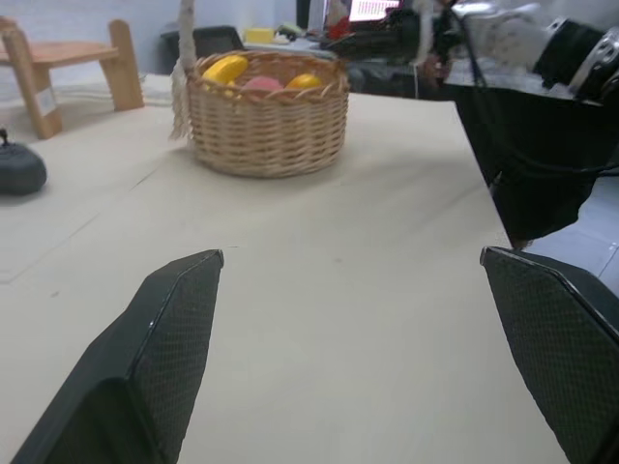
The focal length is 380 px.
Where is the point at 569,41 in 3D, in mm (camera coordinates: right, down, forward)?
(264, -197, 382)

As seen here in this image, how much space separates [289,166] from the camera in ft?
1.397

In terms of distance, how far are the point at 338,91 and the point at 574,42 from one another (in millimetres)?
243

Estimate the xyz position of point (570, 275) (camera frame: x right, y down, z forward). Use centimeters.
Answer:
(5.0, 0.8, 7.3)

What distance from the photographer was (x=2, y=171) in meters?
0.378

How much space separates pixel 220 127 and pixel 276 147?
6.3 cm

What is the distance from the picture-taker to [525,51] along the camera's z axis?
1.312 ft

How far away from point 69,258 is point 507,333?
0.330m

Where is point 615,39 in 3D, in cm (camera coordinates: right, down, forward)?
(30.2, -19.3, 37.0)

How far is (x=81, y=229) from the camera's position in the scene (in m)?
0.344

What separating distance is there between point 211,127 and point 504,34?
0.327 m

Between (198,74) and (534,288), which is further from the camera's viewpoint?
(198,74)

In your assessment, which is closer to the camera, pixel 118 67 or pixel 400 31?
pixel 400 31

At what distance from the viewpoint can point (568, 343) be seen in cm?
6.9

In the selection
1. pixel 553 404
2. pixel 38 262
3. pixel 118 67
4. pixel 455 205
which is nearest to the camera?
pixel 553 404

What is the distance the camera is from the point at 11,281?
0.938 ft

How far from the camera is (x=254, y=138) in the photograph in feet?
1.324

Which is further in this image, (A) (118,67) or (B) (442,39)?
(A) (118,67)

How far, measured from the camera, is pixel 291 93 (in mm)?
383

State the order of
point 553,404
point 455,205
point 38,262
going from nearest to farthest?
point 553,404, point 38,262, point 455,205

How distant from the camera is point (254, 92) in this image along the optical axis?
37.9 centimetres
